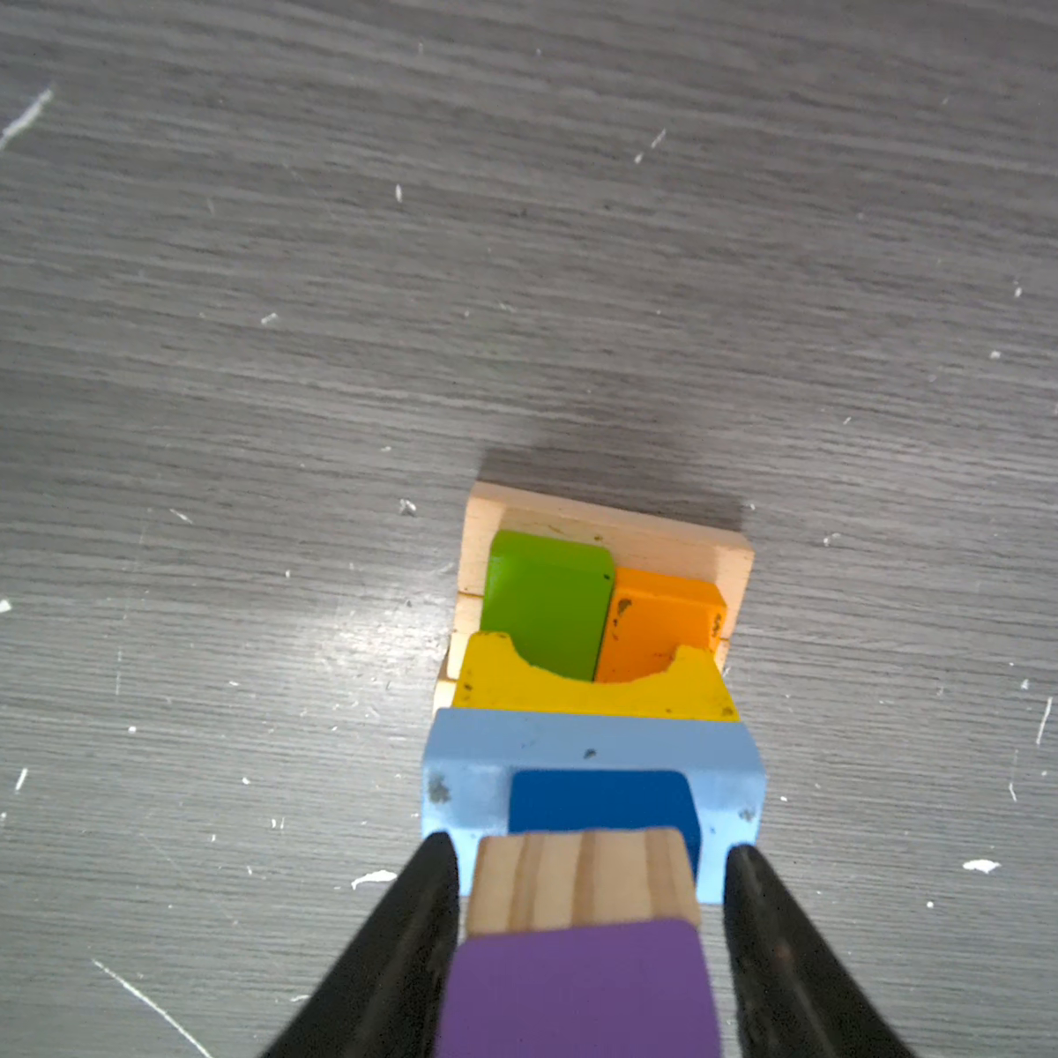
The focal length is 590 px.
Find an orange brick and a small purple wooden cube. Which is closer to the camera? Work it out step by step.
Orange brick: at (667, 611), depth: about 14.3 cm
Small purple wooden cube: at (603, 989), depth: about 6.6 cm
Depths: 6.6 < 14.3
Answer: small purple wooden cube
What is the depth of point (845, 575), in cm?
17.1
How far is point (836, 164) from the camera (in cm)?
13.8
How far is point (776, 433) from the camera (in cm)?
15.8
